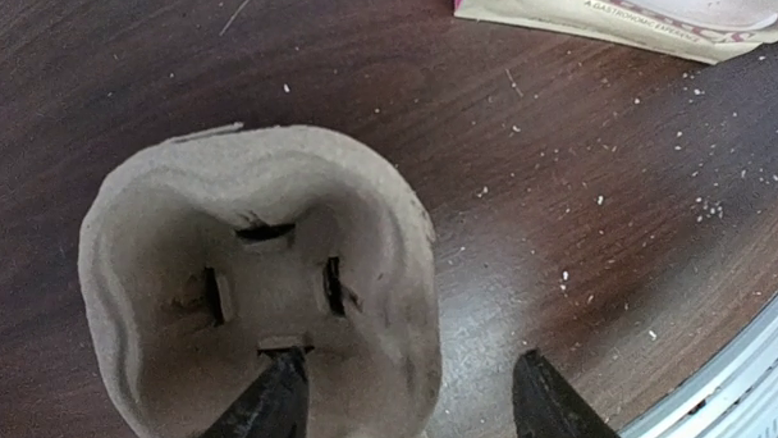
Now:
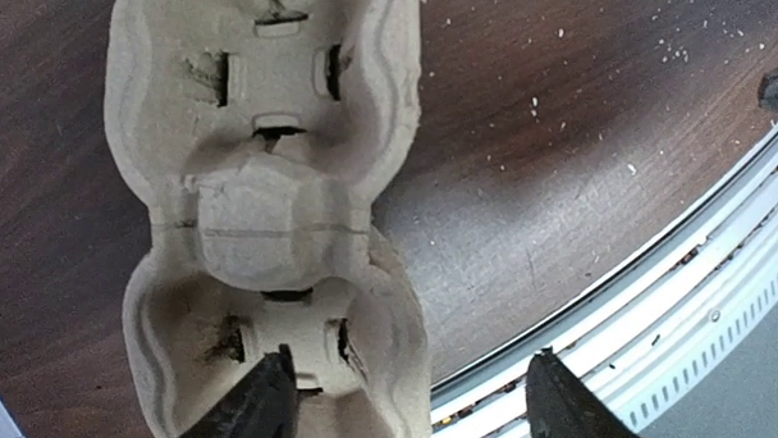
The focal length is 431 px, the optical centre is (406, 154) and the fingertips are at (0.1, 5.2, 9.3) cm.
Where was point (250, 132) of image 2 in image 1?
[254, 352]
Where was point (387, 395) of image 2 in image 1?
out of view
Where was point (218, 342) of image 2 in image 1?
out of view
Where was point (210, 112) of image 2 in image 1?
[209, 335]
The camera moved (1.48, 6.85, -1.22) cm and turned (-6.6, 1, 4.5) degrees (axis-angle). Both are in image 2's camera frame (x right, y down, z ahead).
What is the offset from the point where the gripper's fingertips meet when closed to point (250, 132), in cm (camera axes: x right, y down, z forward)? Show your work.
Match in image 1: (254, 352)
Lens distortion: too large to triangulate
Depth ≈ 16.1 cm
Right of the camera ≈ -6.1 cm
Down from the camera ≈ -0.8 cm
From the fingertips = (right, down, depth) − fingertips = (-6.1, -0.8, 16.1) − (0.1, 5.2, 9.3) = (-6.2, -6.0, 6.8) cm
Between the fingers? no
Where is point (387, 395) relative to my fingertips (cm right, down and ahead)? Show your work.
Match in image 1: out of view, so can't triangulate
Depth ≈ 12.2 cm
Right of the camera ≈ -0.6 cm
Down from the camera ≈ 7.6 cm
From the fingertips = (right, down, depth) − fingertips = (-0.6, 7.6, 12.2) − (0.1, 5.2, 9.3) = (-0.7, 2.4, 2.9) cm
Between the fingers? no
